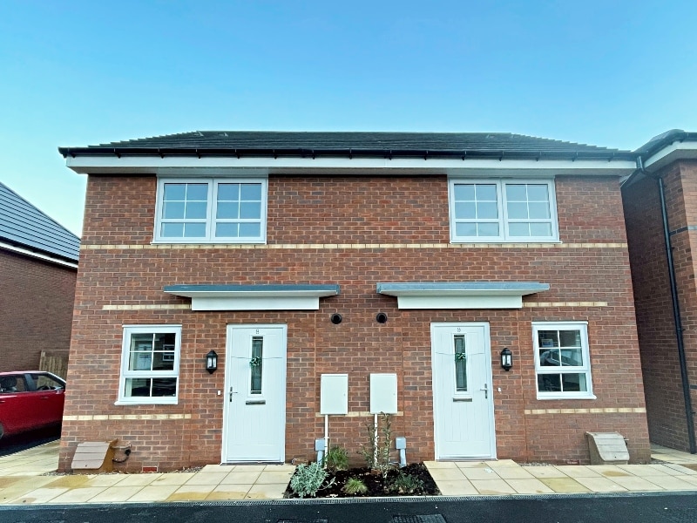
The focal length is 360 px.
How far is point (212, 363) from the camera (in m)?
5.95
